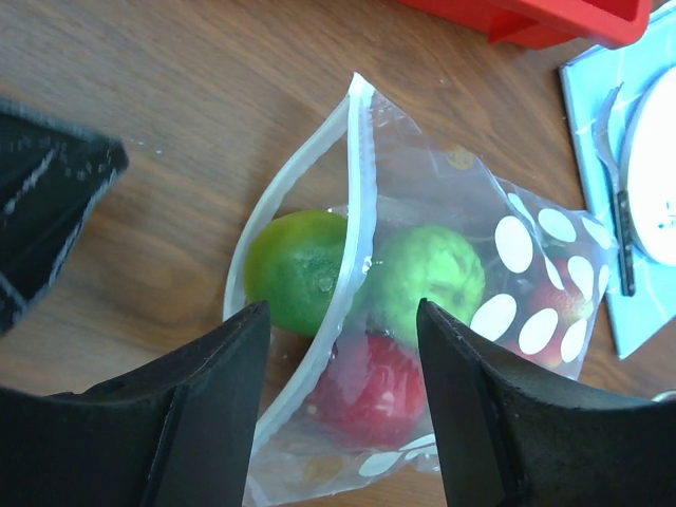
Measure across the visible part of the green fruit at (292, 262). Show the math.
True size ≈ 6.7 cm
Edges: (275, 325), (308, 210)
Size in pixels = √((308 - 275)² + (325 - 210)²) = 120 px
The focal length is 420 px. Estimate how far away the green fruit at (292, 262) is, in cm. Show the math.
Depth = focal length × true size / size in pixels = 420 × 6.7 / 120 = 23.4 cm
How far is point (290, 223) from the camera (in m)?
0.231
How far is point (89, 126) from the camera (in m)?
0.216
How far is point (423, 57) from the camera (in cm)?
29.4
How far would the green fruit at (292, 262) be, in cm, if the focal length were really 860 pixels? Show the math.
Depth = focal length × true size / size in pixels = 860 × 6.7 / 120 = 48.0 cm
